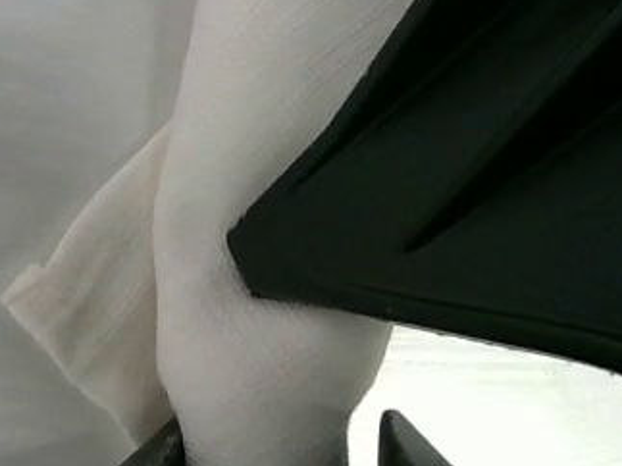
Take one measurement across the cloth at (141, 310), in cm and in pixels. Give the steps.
Physical size ~ 6.6 cm
Endpoints: (6, 295), (385, 337)
Apparent size = sqrt((385 - 6)**2 + (337 - 295)**2) = 381 px
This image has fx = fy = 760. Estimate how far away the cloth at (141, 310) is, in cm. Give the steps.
Depth = focal length * physical size / apparent size = 760 * 6.6 / 381 = 13.2 cm
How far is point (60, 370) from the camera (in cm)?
13.4
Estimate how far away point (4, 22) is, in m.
0.121
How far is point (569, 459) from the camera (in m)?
0.240
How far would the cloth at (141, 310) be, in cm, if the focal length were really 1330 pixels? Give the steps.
Depth = focal length * physical size / apparent size = 1330 * 6.6 / 381 = 23.0 cm
